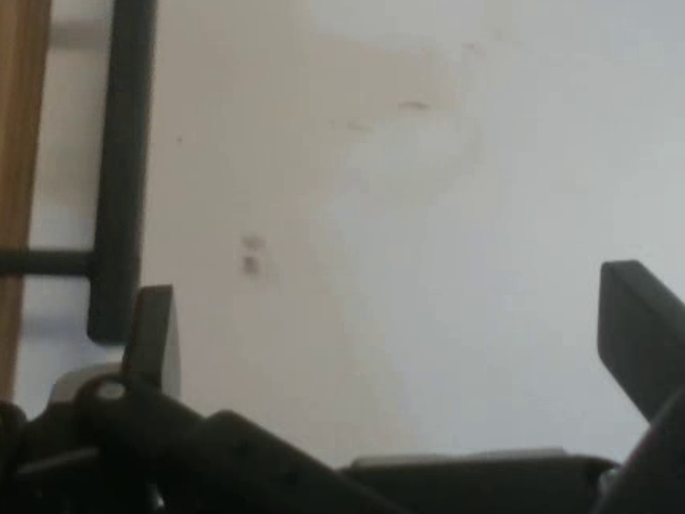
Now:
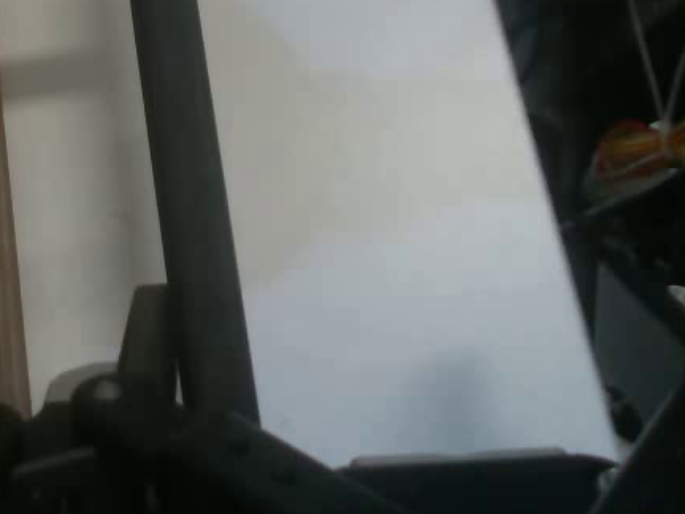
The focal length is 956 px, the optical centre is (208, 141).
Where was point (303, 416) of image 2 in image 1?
out of view
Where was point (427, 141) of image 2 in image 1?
out of view
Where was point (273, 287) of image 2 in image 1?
out of view
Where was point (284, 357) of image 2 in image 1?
out of view
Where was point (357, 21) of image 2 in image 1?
out of view
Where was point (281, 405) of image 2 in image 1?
out of view
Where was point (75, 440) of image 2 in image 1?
on the gripper
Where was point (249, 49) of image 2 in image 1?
out of view
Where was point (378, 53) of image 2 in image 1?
out of view
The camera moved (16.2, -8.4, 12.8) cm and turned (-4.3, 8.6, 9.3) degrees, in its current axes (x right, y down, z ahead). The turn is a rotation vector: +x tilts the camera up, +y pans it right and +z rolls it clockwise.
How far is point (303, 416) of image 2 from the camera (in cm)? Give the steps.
Match in image 1: out of view, so can't triangulate
Depth ≈ 25.6 cm
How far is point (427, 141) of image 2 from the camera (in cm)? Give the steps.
Match in image 1: out of view, so can't triangulate
Depth ≈ 27.3 cm
